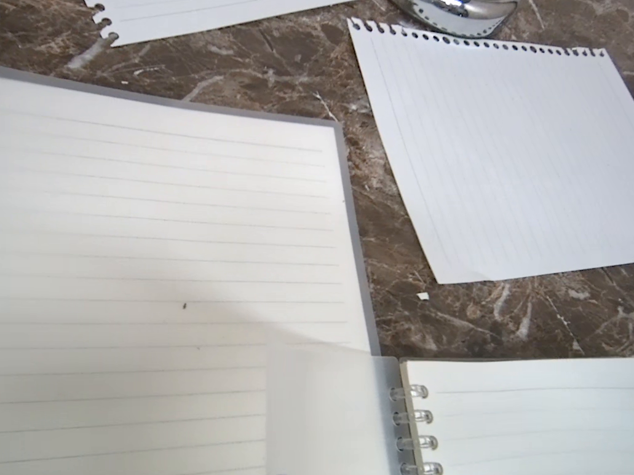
Figure out whether the surface at (x=213, y=348) or the surface at (x=340, y=249) is nearer the camera.
The surface at (x=213, y=348).

Work out which of the surface at (x=322, y=28) and the surface at (x=136, y=136) is closer to the camera.
The surface at (x=136, y=136).

Give the 3D distance separating the surface at (x=591, y=432) and the surface at (x=618, y=373).
4.3 centimetres.

Which sits closer to the camera, the surface at (x=157, y=455) or the surface at (x=591, y=432), in this frame?
The surface at (x=157, y=455).

Find the depth of the surface at (x=618, y=373).
24.7 centimetres.

